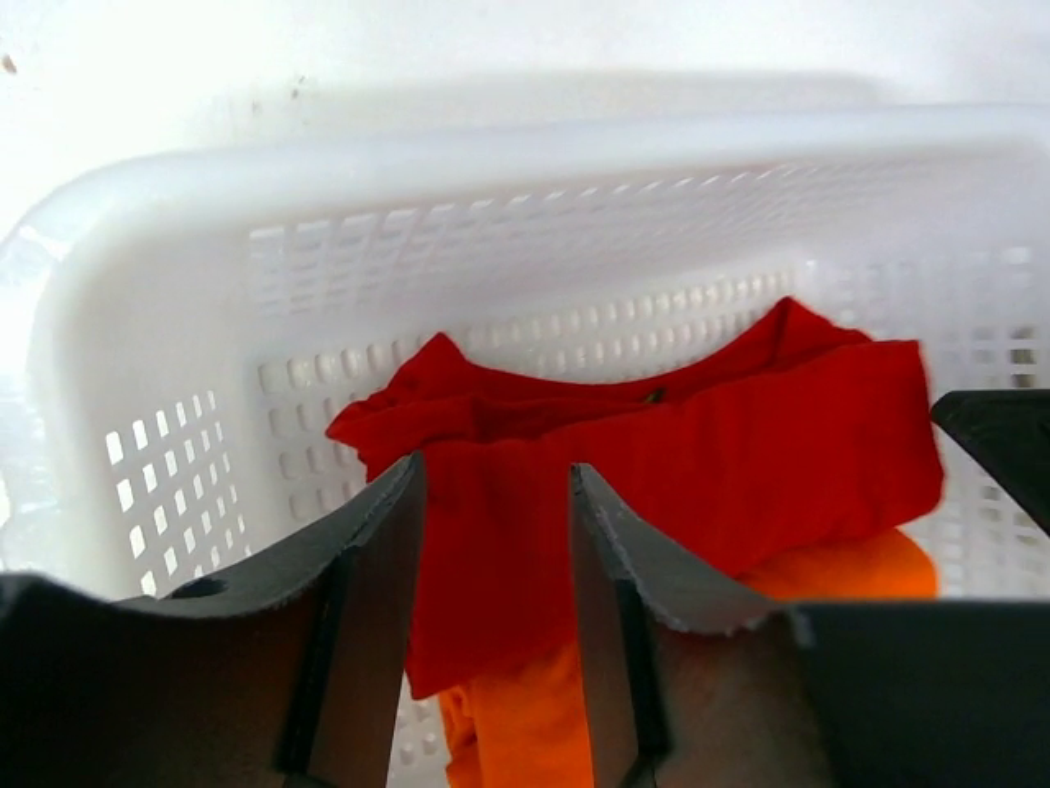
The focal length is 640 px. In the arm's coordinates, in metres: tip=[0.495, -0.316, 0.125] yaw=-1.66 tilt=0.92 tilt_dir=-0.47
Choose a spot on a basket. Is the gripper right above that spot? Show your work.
Basket: at (205, 274)
Spot straight below the gripper: (416, 442)
Gap right in the picture ≈ -0.061 m
Gap up in the picture ≈ 0.045 m
Picture right, in the arm's axes = (cos(yaw), sin(yaw)) = (cos(-1.66), sin(-1.66)) = (-0.089, -0.996)
Picture up, in the arm's axes = (-sin(yaw), cos(yaw)) = (0.996, -0.089)
Move = gap right × picture right + gap up × picture up = -0.061 × (-0.089, -0.996) + 0.045 × (0.996, -0.089) = (0.050, 0.057) m
Goal = tip + move = (0.495, -0.316) + (0.050, 0.057) = (0.545, -0.259) m
Length of the move = √(0.050² + 0.057²) = 0.076 m
Lined up (within 0.02 m)? 0.076 ≥ 0.02, so no
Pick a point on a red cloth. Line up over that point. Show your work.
Red cloth: at (789, 442)
Spot straight below the gripper: (416, 442)
Gap right in the picture ≈ 0.153 m
Gap up in the picture ≈ -0.004 m
Picture right, in the arm's axes = (cos(yaw), sin(yaw)) = (cos(-1.66), sin(-1.66)) = (-0.089, -0.996)
Picture up, in the arm's axes = (-sin(yaw), cos(yaw)) = (0.996, -0.089)
Move = gap right × picture right + gap up × picture up = 0.153 × (-0.089, -0.996) + (-0.004) × (0.996, -0.089) = (-0.018, -0.152) m
Goal = tip + move = (0.495, -0.316) + (-0.018, -0.152) = (0.477, -0.468) m
Length of the move = √((-0.018)² + (-0.152)²) = 0.153 m
Lined up before moving (within 0.02 m)? 0.153 ≥ 0.02, so no
